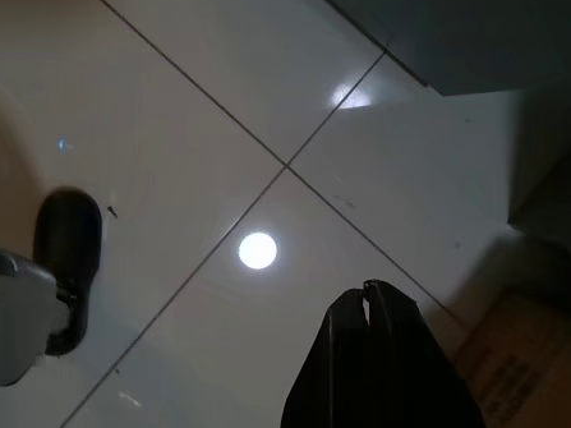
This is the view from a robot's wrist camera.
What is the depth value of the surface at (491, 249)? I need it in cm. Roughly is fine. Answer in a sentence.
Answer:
The distance from the camera to the surface at (491, 249) is 74cm.
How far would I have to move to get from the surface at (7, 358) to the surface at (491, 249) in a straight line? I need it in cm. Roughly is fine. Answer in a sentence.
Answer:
A straight line from the surface at (7, 358) to the surface at (491, 249) would be 63cm long.
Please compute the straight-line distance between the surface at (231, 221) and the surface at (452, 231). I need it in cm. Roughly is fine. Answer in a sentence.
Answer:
The surface at (452, 231) lies at a distance from the surface at (231, 221) of about 31cm.
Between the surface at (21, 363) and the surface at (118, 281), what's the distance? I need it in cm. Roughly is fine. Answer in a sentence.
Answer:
The distance separating the surface at (21, 363) and the surface at (118, 281) is roughly 28cm.
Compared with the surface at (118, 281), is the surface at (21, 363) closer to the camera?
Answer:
yes
